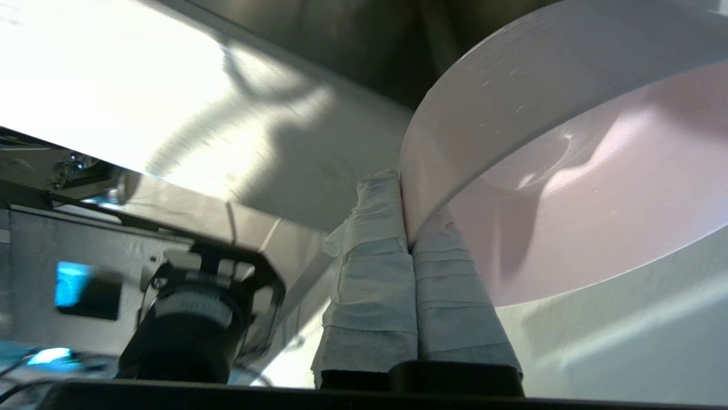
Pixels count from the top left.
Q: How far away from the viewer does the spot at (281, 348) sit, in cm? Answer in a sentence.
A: The camera is separated from the spot at (281, 348) by 41.8 cm.
